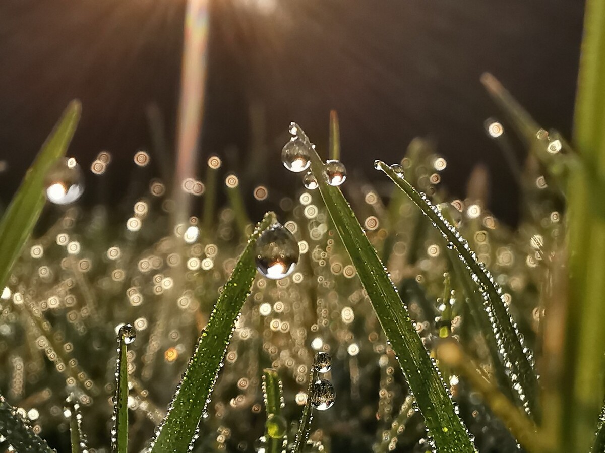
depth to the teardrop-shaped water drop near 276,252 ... 4.6 centimeters
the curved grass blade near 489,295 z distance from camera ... 4.6 centimeters
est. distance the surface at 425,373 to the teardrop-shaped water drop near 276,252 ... 1.1 centimeters
